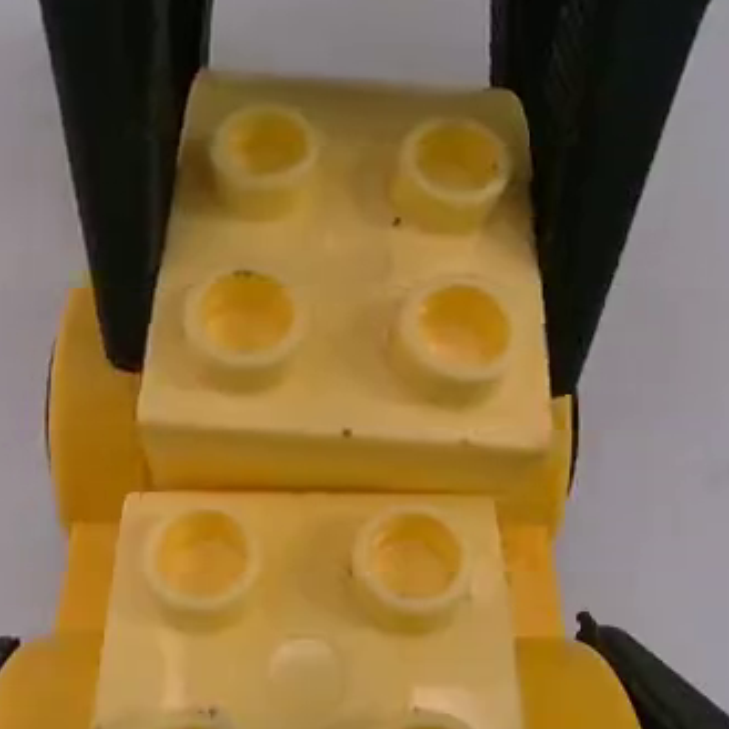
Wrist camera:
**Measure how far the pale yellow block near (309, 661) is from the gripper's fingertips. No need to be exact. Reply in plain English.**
The gap is 4 cm.

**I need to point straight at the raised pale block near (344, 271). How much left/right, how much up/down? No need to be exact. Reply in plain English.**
Move the gripper 0 cm to the right and 5 cm up.

